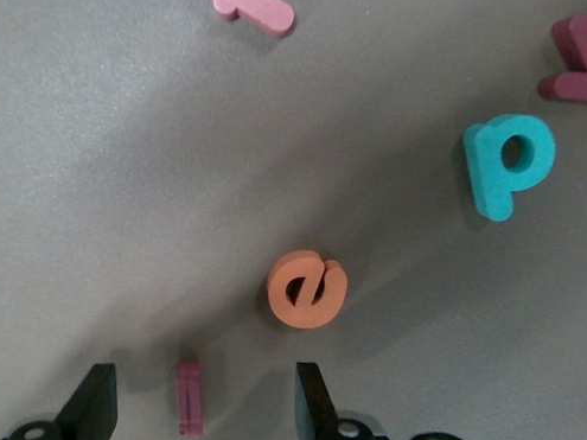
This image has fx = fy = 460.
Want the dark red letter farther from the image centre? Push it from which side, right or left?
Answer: left
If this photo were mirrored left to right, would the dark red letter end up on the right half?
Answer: no
